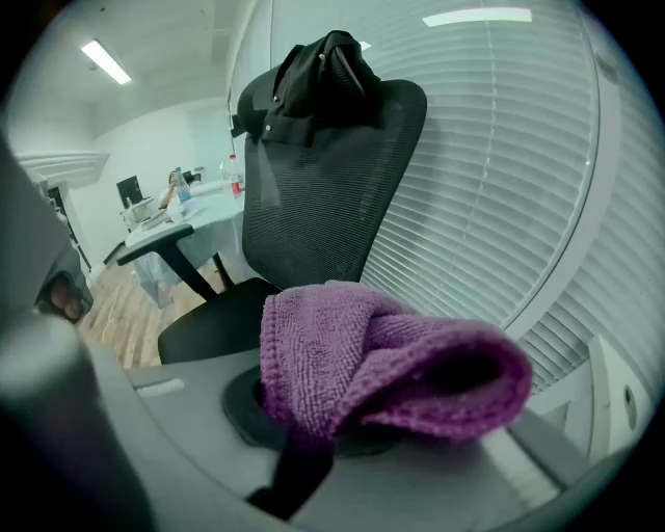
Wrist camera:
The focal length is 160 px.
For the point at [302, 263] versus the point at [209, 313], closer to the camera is the point at [302, 263].
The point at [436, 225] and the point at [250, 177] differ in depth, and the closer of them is the point at [436, 225].
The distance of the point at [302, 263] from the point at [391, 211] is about 24.8 cm.
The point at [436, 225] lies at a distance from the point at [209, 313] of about 70.6 cm.
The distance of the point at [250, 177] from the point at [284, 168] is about 16.8 cm.
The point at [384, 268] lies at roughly 41.5 cm from the camera.
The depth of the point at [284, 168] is 36.0 cm.
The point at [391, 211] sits 34.3 cm from the camera.
